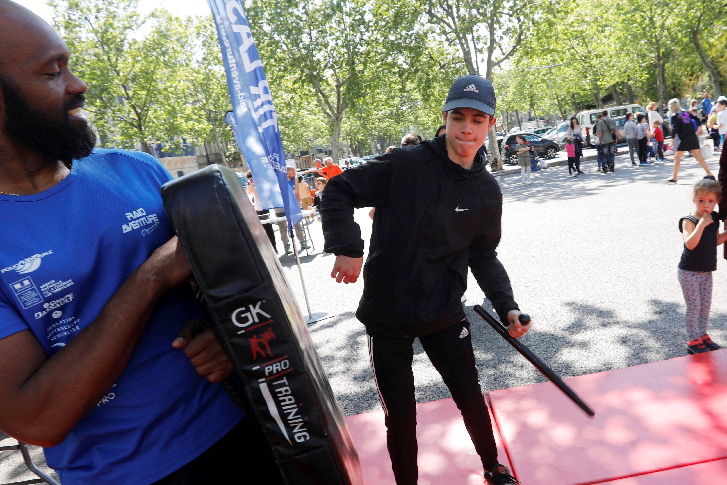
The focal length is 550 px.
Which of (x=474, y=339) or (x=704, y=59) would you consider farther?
(x=704, y=59)

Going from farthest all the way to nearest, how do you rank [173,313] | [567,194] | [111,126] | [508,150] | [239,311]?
[111,126] → [508,150] → [567,194] → [173,313] → [239,311]

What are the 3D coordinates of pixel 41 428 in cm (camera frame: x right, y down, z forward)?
(-63, 37, 118)

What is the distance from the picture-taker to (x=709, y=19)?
2653cm

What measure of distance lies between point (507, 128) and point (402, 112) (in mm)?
13798

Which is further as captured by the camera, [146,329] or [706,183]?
[706,183]

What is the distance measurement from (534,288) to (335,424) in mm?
5408

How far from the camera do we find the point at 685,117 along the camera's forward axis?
1271 cm

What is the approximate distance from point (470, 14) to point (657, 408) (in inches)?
846

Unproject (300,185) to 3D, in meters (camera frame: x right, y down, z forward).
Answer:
(-1.42, -1.36, 13.53)

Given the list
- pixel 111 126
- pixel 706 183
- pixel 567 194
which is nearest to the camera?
pixel 706 183

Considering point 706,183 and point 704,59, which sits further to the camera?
point 704,59

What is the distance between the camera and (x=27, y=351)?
1.23 m

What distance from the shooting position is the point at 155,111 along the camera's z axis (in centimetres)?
3293

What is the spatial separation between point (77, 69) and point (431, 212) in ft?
102

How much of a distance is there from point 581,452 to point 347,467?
2113 millimetres

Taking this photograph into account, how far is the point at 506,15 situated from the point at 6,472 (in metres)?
22.2

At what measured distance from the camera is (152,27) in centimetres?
3238

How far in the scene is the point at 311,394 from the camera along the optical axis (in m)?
1.26

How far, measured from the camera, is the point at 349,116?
42961 millimetres

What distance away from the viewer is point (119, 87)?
99.9ft

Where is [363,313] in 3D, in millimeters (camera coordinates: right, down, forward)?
(16, 323, 2489)

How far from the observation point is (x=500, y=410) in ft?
11.7
